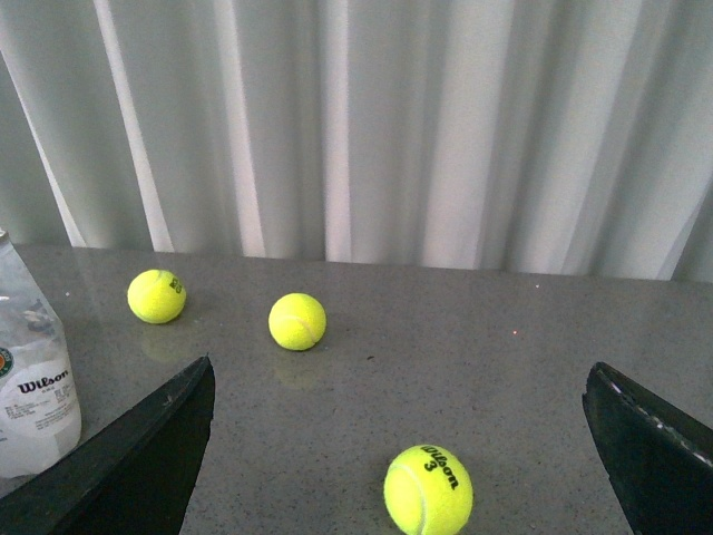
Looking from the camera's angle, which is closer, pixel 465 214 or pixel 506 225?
pixel 465 214

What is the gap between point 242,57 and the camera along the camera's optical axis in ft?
1.820

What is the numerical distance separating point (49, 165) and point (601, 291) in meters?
0.843

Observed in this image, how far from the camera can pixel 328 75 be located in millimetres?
578

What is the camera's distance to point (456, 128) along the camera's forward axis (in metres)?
0.607

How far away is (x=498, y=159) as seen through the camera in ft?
2.091

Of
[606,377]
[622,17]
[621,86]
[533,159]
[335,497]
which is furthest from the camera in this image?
[533,159]

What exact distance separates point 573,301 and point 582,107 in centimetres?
26.6

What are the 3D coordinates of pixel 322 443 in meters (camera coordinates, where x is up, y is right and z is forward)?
(-0.161, -0.033, 0.419)

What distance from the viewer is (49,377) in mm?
349

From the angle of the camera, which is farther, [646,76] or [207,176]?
[207,176]

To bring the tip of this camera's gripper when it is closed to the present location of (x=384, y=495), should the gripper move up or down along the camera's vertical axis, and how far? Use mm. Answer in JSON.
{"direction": "down", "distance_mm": 150}

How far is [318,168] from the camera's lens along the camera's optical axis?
67.2 cm

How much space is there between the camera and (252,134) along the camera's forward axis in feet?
2.004

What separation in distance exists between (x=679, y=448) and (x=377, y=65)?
0.577 meters

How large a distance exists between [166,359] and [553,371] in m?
0.449

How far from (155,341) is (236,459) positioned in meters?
0.216

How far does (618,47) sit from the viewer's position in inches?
20.97

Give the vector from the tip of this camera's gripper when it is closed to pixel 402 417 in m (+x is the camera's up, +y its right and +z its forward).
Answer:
(-0.123, 0.038, 0.347)

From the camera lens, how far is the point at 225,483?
1.255 feet

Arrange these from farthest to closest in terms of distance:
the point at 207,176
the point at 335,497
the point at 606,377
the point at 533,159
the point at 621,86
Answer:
the point at 207,176, the point at 533,159, the point at 621,86, the point at 335,497, the point at 606,377

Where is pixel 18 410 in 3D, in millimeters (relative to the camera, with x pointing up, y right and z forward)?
(-108, -265, 344)

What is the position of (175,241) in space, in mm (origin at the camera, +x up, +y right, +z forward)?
(52, -301, 734)

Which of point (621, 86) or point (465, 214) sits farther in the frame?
point (465, 214)

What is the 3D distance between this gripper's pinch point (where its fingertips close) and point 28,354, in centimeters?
34.9

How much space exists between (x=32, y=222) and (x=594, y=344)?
893mm

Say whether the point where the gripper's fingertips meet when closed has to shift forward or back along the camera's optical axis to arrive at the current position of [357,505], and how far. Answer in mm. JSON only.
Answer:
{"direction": "forward", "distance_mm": 265}
